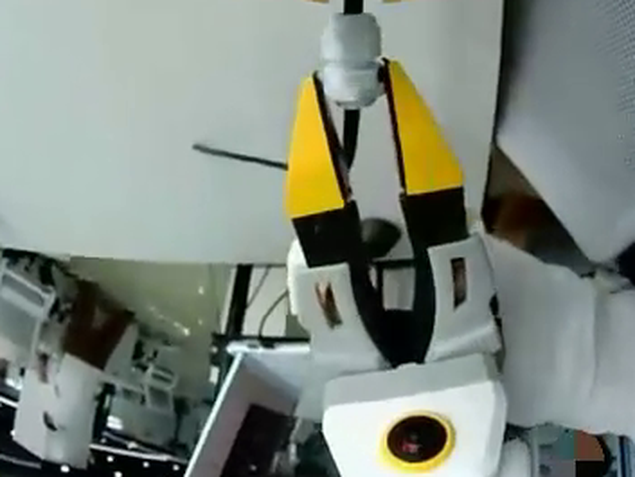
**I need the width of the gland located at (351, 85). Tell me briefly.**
The estimated width of the gland located at (351, 85) is 2.0cm.

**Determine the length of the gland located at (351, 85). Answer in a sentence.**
In the real world, the longest dimension of the gland located at (351, 85) is about 3.1cm.

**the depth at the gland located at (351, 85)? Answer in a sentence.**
From the look of it, the gland located at (351, 85) is 11.9cm from the camera.

